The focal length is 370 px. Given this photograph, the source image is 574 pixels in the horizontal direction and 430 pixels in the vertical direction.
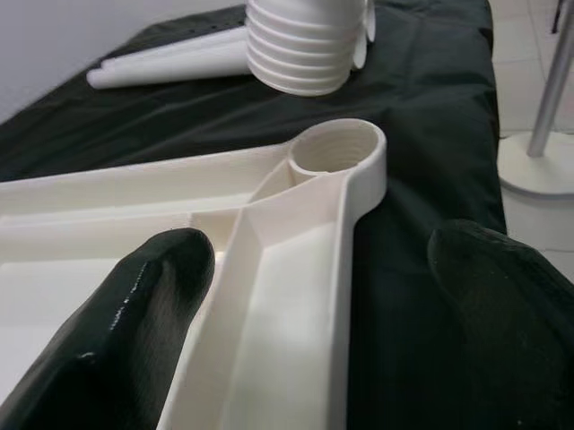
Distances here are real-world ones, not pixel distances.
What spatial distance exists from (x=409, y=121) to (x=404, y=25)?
9.07 inches

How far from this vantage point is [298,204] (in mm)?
197

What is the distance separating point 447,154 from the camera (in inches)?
9.34

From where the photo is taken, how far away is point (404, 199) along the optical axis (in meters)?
0.219

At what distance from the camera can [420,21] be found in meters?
0.437

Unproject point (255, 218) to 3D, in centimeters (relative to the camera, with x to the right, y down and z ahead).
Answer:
(-2.0, 0.2, 20.1)

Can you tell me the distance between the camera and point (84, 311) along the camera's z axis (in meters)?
0.062

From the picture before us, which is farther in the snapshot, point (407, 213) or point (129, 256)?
point (407, 213)

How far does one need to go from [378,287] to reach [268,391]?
0.232 feet

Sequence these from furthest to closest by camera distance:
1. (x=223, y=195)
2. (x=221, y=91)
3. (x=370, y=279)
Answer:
(x=221, y=91), (x=223, y=195), (x=370, y=279)

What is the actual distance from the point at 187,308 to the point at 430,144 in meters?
0.212

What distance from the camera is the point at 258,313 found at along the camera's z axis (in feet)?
0.579

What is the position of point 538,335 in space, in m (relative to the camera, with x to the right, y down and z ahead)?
(0.043, 0.021, 0.064)

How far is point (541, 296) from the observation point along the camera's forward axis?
6.4 centimetres

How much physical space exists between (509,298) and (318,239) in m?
0.129

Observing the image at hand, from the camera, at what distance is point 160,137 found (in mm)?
366

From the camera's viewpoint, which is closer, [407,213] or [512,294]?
[512,294]

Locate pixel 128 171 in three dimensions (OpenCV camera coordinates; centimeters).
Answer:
(-11.9, -3.2, 26.6)

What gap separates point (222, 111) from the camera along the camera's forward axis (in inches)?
14.50

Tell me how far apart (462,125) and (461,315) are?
204mm

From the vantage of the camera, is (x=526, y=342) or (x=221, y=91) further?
(x=221, y=91)

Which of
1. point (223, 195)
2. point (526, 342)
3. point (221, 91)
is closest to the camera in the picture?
point (526, 342)
